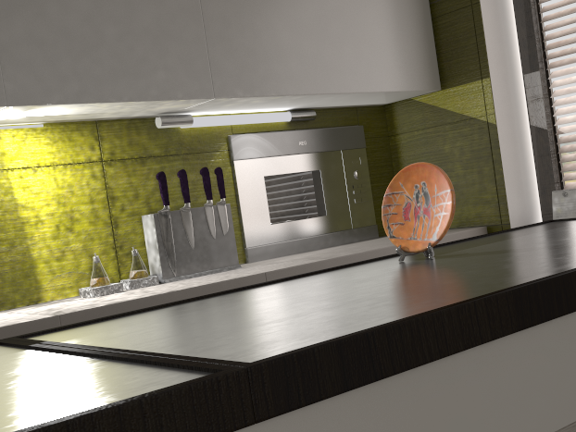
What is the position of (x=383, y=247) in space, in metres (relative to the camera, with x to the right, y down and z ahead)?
(0.32, 0.11, 2.77)

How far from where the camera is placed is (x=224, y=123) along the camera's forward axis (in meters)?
2.93

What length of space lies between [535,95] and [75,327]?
2.24m

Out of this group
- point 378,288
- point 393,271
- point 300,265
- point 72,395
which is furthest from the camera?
point 300,265

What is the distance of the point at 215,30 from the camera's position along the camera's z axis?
2567 mm

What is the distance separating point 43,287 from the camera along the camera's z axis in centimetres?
251

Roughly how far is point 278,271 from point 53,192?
0.74 meters

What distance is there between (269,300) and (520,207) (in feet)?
6.58

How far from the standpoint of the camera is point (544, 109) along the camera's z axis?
3048 millimetres

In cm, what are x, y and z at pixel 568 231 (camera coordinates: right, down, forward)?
(61, 3, 178)

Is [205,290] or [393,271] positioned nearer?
[393,271]

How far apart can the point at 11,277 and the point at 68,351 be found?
1.52 m

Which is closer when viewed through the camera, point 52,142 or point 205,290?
point 205,290

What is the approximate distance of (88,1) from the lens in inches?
91.1

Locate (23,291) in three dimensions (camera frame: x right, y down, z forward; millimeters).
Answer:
(-790, 227, 2472)

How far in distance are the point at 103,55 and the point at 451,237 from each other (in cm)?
139

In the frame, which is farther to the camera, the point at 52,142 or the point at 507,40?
the point at 507,40

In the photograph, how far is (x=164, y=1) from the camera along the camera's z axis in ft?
8.08

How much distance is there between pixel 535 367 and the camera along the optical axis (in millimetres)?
1027

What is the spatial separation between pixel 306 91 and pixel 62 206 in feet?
2.89

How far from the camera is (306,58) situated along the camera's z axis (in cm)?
279

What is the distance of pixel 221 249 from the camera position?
108 inches

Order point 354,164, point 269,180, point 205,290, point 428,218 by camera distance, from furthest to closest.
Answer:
1. point 354,164
2. point 269,180
3. point 205,290
4. point 428,218
